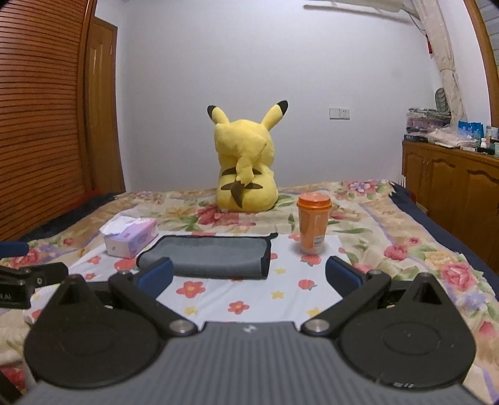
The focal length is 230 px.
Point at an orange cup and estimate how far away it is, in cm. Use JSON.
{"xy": [314, 206], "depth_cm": 49.1}
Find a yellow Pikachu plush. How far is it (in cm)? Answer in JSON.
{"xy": [243, 142], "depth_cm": 78.8}
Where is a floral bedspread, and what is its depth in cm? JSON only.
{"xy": [378, 236], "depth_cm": 60.9}
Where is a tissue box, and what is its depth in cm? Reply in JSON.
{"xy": [127, 244], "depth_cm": 51.3}
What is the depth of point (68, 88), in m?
0.734
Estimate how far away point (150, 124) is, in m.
1.823
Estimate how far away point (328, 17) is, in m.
1.393
